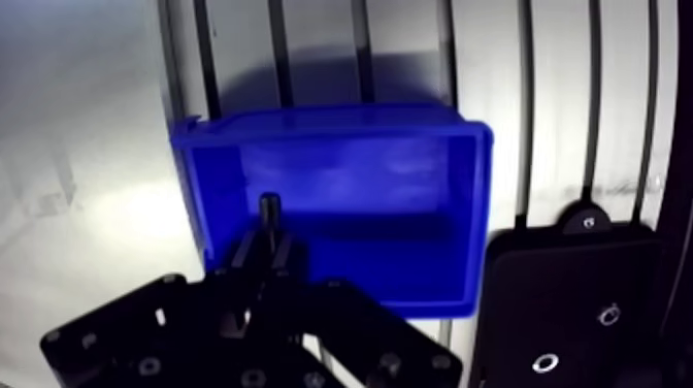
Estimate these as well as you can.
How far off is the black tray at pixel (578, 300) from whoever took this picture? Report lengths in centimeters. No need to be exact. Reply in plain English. The range from the camera to the black tray at pixel (578, 300) is 26 centimeters.
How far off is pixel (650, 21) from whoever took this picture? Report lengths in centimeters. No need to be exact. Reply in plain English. The range from the camera to pixel (650, 21) is 19 centimeters.
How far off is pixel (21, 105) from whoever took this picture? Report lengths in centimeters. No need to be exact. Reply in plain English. The range from the camera to pixel (21, 105) is 25 centimeters.
